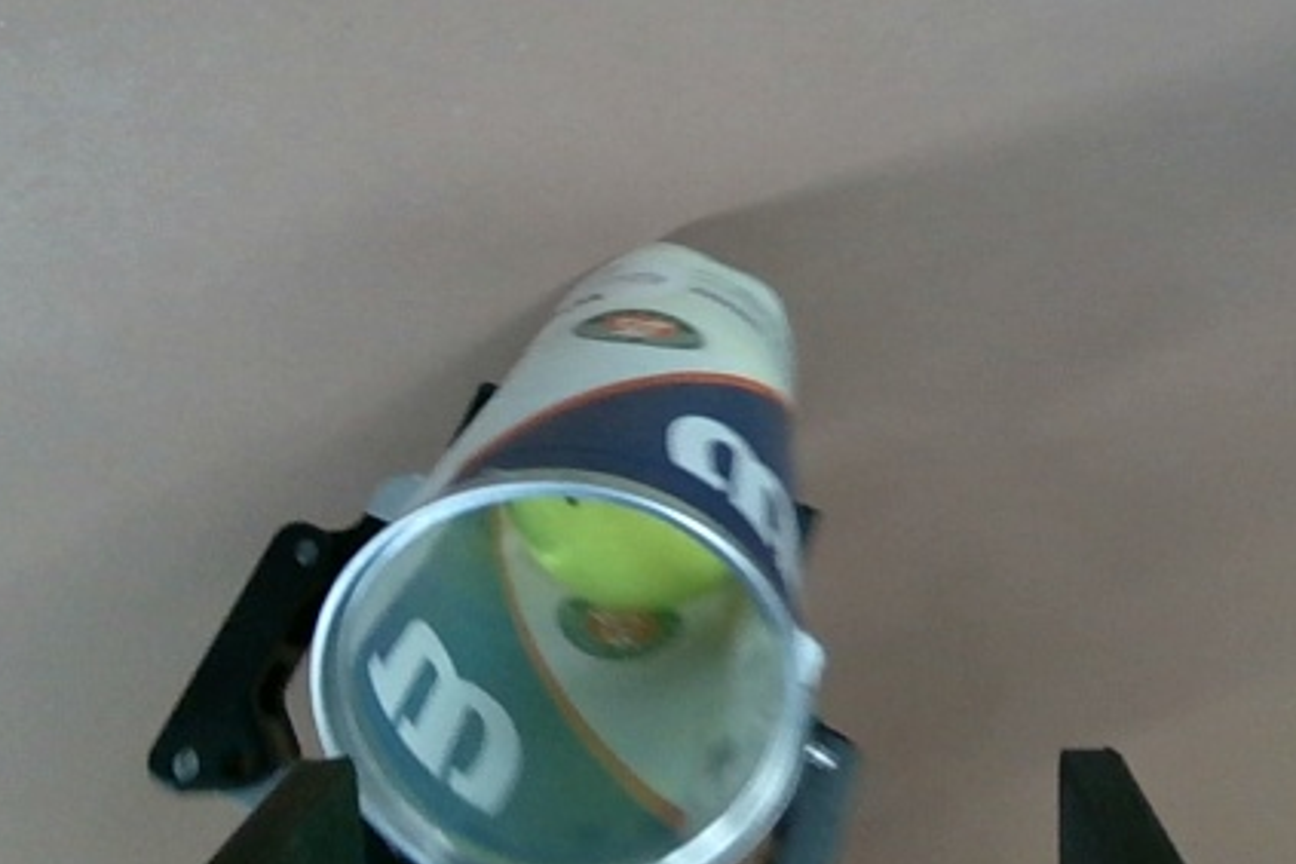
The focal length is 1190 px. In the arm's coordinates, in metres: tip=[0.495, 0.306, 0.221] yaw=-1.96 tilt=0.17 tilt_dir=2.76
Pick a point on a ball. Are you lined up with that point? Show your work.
Ball: at (608, 543)
Spot straight below the gripper: (747, 336)
Offset right in the picture ≈ -0.025 m
Offset up in the picture ≈ -0.002 m
Picture right, in the arm's axes = (cos(yaw), sin(yaw)) = (cos(-1.96), sin(-1.96)) = (-0.379, -0.925)
Picture up, in the arm's axes = (-sin(yaw), cos(yaw)) = (0.925, -0.379)
Move = offset right × picture right + offset up × picture up = -0.025 × (-0.379, -0.925) + (-0.002) × (0.925, -0.379) = (0.008, 0.024) m
Goal = tip + move = (0.495, 0.306) + (0.008, 0.024) = (0.503, 0.330) m
Length of the move = √(0.008² + 0.024²) = 0.025 m
Lined up (within 0.02 m)? 0.025 ≥ 0.02, so no
